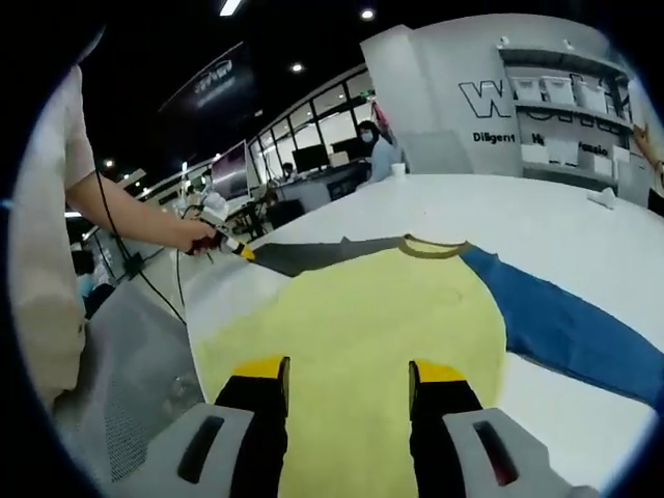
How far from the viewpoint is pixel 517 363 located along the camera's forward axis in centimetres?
14.5

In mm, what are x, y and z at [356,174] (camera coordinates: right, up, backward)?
(148, 1013, -2460)

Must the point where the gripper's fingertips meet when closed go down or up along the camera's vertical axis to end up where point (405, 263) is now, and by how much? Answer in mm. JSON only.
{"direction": "up", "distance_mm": 51}

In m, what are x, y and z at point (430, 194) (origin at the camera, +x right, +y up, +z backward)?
(0.292, 0.224, -0.683)

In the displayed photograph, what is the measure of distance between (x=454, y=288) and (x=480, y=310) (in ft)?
0.17

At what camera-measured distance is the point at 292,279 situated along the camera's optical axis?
1.332 feet

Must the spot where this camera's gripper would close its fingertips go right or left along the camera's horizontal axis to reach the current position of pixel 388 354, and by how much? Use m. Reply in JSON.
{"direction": "right", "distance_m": 0.034}

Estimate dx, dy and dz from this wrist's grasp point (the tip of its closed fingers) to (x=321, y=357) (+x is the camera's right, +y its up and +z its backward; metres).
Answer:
(-0.036, -0.052, -0.098)

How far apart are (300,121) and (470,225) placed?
17.059 feet

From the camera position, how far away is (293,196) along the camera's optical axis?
2741mm

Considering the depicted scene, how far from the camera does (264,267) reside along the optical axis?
0.50m

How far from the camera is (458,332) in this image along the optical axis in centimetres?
20.1

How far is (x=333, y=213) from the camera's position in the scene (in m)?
0.76

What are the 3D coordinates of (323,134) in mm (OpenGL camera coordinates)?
(-442, 2695, -4131)

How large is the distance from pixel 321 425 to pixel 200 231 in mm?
457

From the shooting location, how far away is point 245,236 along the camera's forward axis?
3822 mm

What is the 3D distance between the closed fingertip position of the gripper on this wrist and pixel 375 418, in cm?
8.2

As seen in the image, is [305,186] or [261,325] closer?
[261,325]

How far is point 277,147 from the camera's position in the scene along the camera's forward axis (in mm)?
5228

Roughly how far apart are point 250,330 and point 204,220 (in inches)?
12.18

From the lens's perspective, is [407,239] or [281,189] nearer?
[407,239]

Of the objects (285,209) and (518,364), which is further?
(285,209)

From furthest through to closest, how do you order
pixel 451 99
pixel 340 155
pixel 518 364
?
pixel 340 155 > pixel 451 99 > pixel 518 364

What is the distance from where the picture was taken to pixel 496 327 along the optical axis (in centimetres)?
18.4

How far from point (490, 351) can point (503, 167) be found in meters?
2.62

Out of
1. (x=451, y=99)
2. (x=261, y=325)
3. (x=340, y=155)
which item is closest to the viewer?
(x=261, y=325)

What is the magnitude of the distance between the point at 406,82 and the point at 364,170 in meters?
1.29
